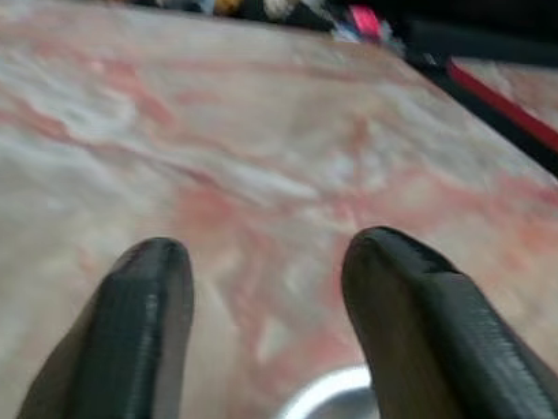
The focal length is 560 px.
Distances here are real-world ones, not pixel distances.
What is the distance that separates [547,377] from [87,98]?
0.41 metres

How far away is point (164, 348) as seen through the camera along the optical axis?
2.56 inches

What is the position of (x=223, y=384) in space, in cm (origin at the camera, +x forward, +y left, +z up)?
(22.8, 2.3, -7.2)

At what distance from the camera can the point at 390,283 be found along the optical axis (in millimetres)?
83

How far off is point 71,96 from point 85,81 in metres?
0.04

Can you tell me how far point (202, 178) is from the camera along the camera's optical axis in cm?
36.2

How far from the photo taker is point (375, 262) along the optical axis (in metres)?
0.09

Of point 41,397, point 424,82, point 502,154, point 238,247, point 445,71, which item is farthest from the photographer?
point 445,71

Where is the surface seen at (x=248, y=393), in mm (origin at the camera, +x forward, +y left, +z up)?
(228, 13, -76)

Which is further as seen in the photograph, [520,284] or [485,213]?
[485,213]

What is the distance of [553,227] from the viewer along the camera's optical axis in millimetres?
436

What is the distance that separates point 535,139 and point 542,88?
0.606ft

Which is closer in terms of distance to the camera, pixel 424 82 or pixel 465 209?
pixel 465 209

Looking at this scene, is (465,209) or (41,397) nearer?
(41,397)

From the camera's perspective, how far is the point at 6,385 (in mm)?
198

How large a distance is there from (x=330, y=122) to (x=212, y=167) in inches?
6.40

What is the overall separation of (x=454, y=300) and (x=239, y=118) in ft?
1.30

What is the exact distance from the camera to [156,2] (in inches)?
46.63

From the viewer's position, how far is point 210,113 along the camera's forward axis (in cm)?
45.0

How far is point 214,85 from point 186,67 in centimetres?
4.1

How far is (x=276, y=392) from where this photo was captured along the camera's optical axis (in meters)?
0.23

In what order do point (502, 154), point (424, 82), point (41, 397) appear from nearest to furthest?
point (41, 397) < point (502, 154) < point (424, 82)

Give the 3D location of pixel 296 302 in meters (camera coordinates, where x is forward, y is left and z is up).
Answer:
(0.283, -0.009, -0.047)
